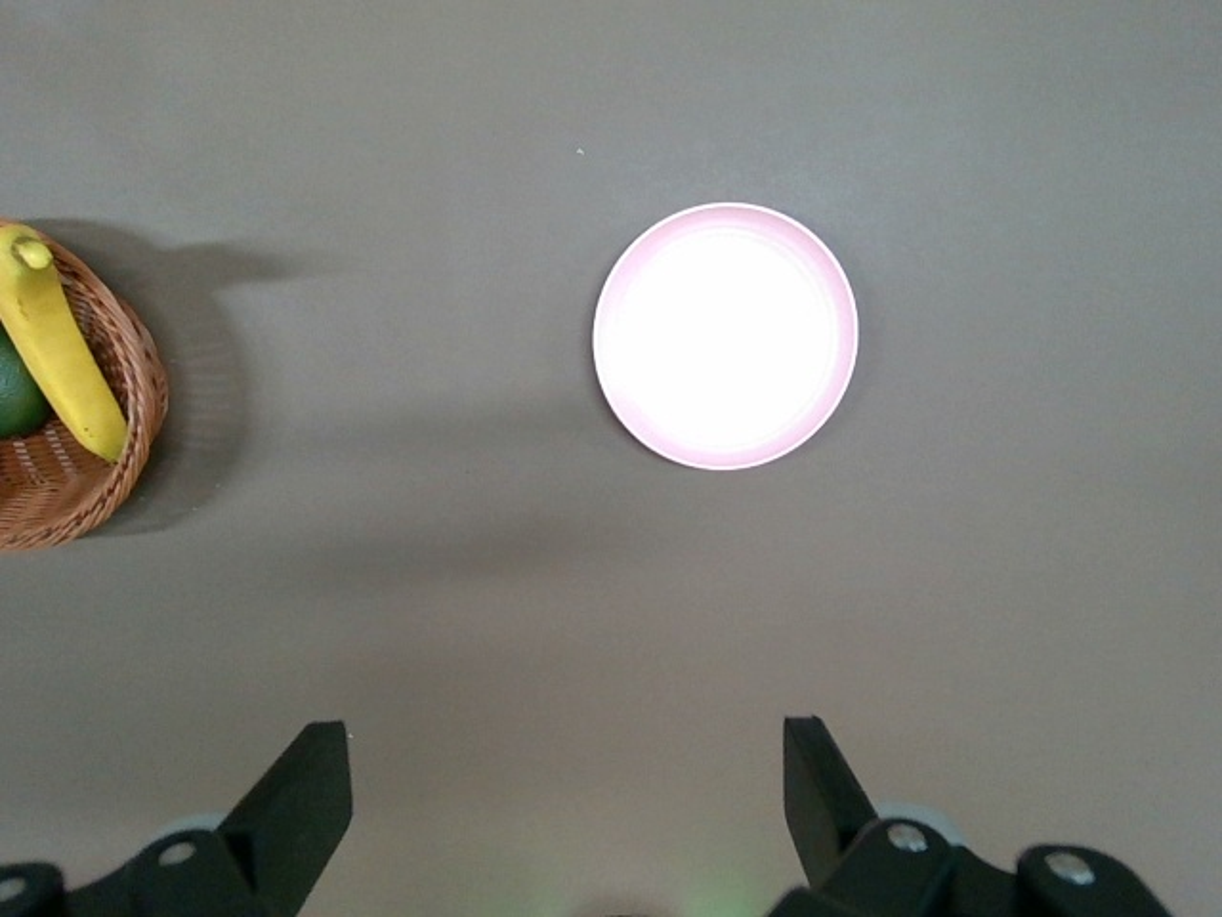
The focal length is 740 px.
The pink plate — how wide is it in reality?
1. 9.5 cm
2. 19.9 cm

2

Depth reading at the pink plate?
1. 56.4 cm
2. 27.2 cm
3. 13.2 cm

1

